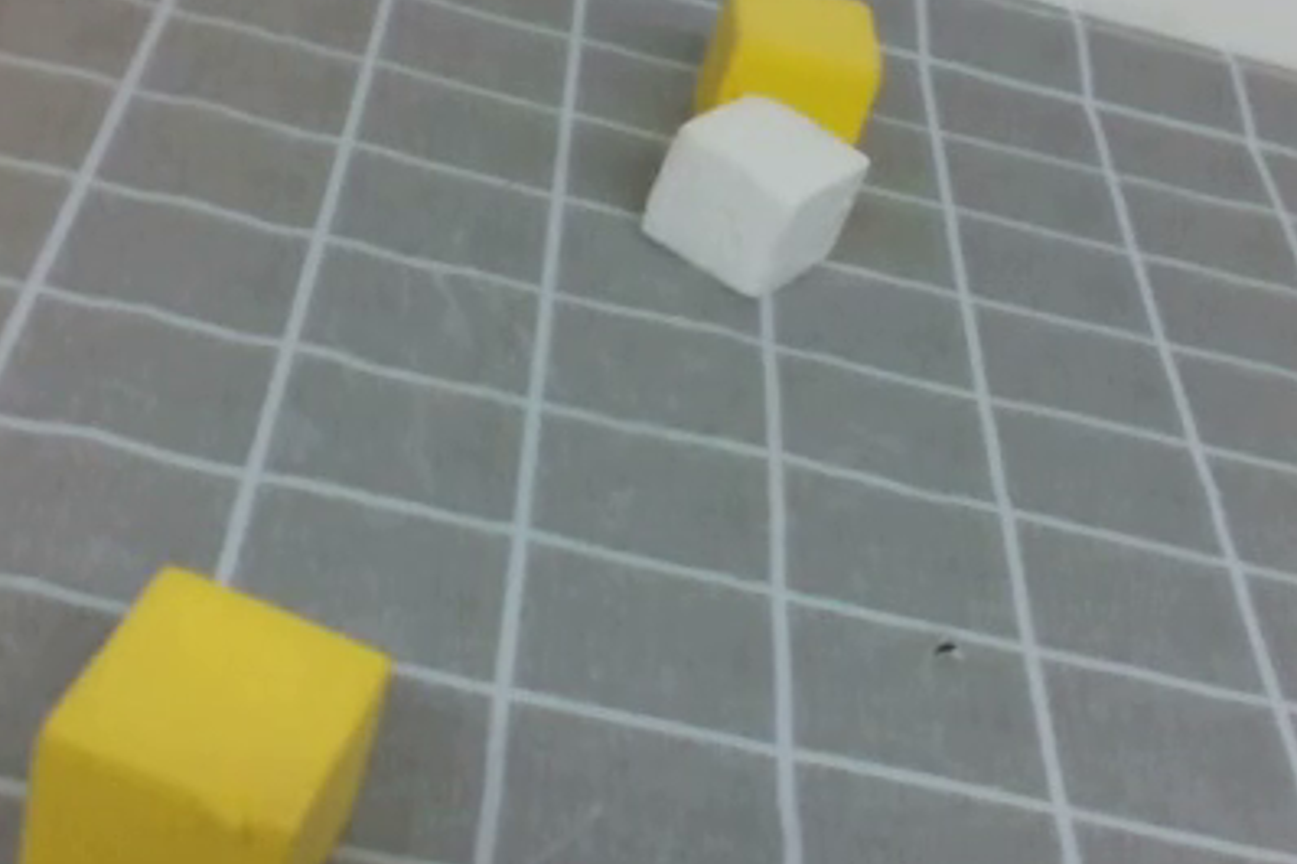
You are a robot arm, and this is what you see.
Can you estimate how wide the white block at pixel (757,190) actually is?
A) 2.2 cm
B) 4.3 cm
C) 0.6 cm
D) 1.2 cm
B)
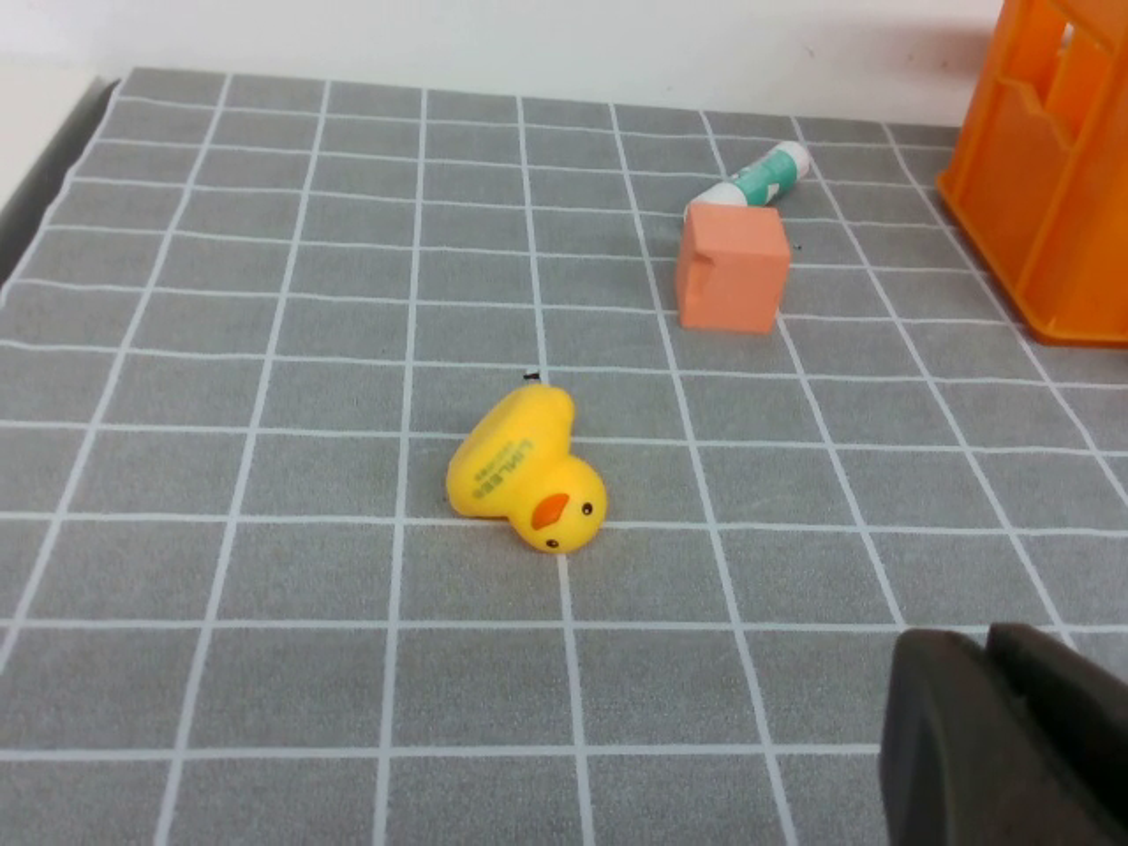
Can you estimate how wide the duck at pixel (515,471) actually is?
A) 4.5 cm
B) 13.1 cm
C) 6.4 cm
D) 9.2 cm
A)
